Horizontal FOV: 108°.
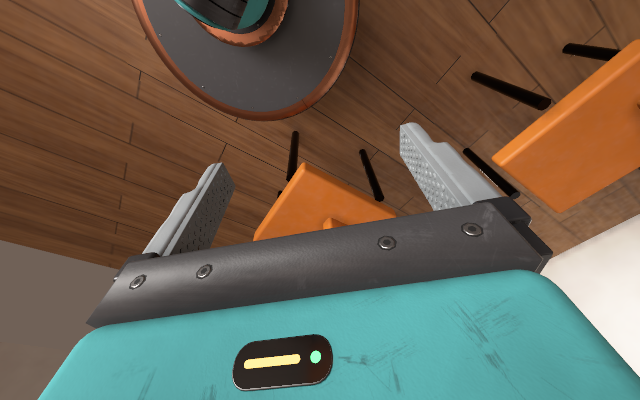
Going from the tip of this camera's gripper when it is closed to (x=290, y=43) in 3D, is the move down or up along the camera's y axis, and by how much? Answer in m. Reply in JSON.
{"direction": "up", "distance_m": 0.411}

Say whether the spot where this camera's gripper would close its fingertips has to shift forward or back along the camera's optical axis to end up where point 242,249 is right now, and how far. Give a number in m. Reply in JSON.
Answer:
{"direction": "back", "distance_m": 0.081}

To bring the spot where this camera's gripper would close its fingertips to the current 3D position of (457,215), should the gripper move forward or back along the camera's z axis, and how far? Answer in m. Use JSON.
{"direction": "back", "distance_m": 0.088}

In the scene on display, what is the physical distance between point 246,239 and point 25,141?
130.6cm

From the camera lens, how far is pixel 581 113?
30.41 inches

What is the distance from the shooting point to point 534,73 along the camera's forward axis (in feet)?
3.738

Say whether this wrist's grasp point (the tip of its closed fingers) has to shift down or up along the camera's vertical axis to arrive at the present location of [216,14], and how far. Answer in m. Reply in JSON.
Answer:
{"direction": "up", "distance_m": 0.300}

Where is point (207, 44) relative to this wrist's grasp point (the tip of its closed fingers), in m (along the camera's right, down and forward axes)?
(-0.306, -0.404, 0.499)

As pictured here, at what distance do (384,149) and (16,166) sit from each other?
211.8 centimetres

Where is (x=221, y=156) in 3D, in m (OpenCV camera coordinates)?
(-0.569, -0.251, 1.355)

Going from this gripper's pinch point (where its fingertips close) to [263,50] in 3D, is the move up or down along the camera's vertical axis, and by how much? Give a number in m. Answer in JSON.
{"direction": "up", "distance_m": 0.396}

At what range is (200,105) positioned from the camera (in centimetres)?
117.2

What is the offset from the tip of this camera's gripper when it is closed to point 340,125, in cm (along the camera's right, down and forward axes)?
(11.6, -37.5, 111.6)

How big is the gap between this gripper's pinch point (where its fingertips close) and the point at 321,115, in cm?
115.5

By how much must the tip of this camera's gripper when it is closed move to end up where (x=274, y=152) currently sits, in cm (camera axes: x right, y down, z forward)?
(-25.7, -24.7, 120.2)

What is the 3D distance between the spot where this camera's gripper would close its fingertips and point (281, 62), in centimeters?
66.0

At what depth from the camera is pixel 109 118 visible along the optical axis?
119.5 cm

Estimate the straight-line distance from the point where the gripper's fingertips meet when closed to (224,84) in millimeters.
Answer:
712

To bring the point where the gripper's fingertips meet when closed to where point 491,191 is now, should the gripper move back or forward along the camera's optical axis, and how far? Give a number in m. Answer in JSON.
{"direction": "back", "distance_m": 0.068}

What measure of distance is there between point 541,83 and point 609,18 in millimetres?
294
